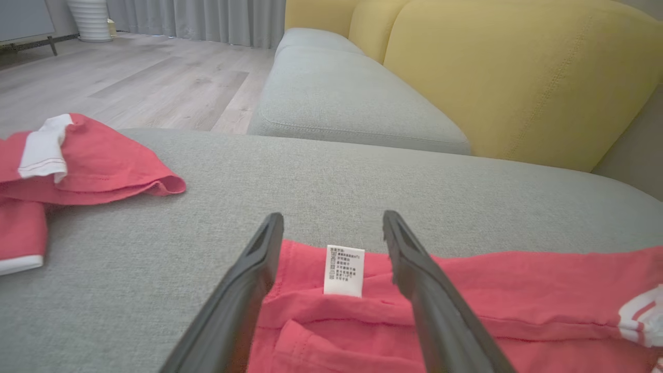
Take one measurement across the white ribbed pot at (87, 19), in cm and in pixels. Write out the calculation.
True span ≈ 29.3 cm
Edges: (75, 22), (107, 17)
Span in the image = sqrt((107 - 75)^2 + (22 - 17)^2) = 32 px
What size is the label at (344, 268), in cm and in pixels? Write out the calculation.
True span ≈ 3.1 cm
Edges: (342, 294), (346, 247)
Span in the image = sqrt((346 - 342)^2 + (294 - 247)^2) = 47 px
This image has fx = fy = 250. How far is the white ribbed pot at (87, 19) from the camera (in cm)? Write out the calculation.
Distance = focal length * true span / span in the image = 250 * 29.3 / 32 = 228.9 cm
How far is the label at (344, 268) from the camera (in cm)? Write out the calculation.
Distance = focal length * true span / span in the image = 250 * 3.1 / 47 = 16.5 cm
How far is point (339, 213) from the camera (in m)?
0.26
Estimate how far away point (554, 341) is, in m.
0.18
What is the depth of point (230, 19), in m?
3.04
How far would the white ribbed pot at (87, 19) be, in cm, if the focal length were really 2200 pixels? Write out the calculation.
Distance = focal length * true span / span in the image = 2200 * 29.3 / 32 = 2014.4 cm
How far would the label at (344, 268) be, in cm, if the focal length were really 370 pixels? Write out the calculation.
Distance = focal length * true span / span in the image = 370 * 3.1 / 47 = 24.4 cm
